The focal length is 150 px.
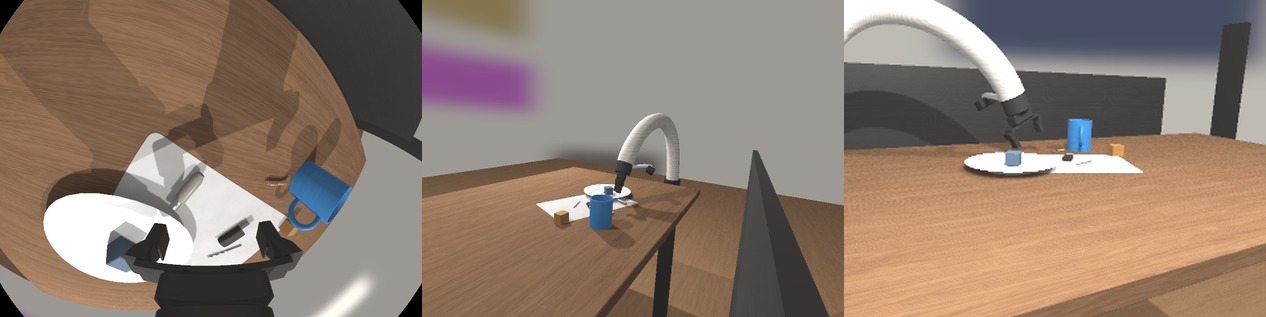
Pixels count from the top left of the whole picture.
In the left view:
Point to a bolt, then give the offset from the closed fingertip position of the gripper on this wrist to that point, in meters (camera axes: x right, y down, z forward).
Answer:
(277, 183), offset (0.091, -0.031, 0.072)

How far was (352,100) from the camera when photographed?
0.465 m

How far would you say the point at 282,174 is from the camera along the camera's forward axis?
0.204 meters

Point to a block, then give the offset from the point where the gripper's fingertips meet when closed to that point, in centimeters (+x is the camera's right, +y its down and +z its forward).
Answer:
(118, 252), offset (-10.2, 3.6, -0.4)

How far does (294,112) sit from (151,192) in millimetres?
187

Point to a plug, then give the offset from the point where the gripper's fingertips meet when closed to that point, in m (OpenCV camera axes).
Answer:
(187, 190), offset (-0.024, -0.036, 0.014)

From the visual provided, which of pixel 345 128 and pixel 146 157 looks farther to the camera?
pixel 345 128

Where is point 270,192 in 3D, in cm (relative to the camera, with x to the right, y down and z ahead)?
(9.0, 5.0, 21.2)

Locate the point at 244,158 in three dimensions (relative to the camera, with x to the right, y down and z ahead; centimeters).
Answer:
(3.7, 0.0, 16.4)

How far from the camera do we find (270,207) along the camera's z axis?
22.9 centimetres

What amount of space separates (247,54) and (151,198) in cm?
16.8

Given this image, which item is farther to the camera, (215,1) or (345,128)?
(345,128)

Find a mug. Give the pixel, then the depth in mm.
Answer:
(317, 194), 177 mm

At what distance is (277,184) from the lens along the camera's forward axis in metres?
0.197

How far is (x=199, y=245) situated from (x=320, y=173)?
0.213 m

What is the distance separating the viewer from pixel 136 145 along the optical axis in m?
0.116

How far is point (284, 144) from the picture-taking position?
0.588 feet

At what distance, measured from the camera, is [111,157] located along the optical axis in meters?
0.111

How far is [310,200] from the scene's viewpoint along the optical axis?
188mm

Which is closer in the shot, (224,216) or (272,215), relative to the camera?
(224,216)

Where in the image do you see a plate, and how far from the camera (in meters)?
(104, 224), 0.128 meters

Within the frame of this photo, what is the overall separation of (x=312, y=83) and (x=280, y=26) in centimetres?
8.8
